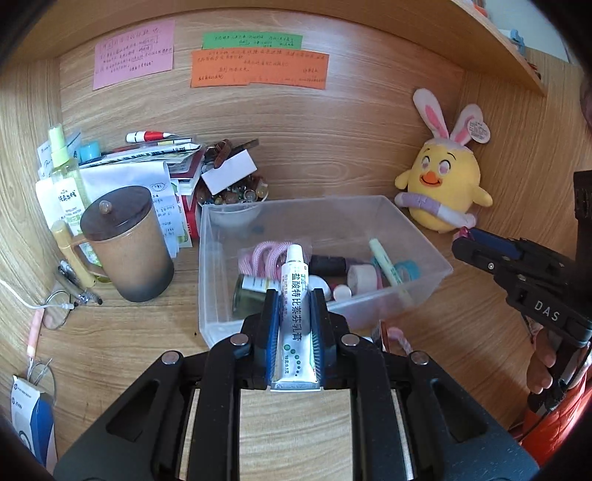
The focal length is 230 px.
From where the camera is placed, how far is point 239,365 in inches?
2.78

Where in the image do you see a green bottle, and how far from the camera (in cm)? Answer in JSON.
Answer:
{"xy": [248, 292], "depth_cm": 17.2}

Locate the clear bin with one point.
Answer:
[426, 241]

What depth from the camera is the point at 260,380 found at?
6.7 cm

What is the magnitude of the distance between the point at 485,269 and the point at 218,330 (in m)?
0.20

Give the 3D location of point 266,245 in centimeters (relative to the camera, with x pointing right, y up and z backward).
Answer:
(-3.4, -0.7, -26.1)

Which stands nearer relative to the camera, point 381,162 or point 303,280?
point 303,280

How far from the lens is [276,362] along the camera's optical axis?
0.298 ft

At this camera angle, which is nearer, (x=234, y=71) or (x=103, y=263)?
(x=103, y=263)

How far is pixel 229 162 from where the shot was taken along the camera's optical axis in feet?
0.93

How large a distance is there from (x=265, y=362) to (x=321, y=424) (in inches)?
5.79

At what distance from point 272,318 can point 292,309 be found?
2.1 centimetres

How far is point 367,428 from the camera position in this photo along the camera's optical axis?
41 mm

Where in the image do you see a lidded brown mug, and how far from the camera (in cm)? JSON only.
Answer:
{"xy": [128, 241], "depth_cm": 17.2}

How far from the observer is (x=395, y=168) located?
1.434 feet

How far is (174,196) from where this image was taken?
24.8 cm

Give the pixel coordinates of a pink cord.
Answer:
(259, 255)

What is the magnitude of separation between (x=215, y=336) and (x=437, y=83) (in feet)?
1.79

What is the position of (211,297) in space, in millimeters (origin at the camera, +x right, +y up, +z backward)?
(-69, -47, -172)

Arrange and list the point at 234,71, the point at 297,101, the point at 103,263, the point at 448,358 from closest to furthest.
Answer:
the point at 103,263, the point at 448,358, the point at 234,71, the point at 297,101

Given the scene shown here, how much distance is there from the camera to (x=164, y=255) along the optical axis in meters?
0.23

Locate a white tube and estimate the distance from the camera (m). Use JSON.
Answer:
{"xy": [295, 318], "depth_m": 0.108}
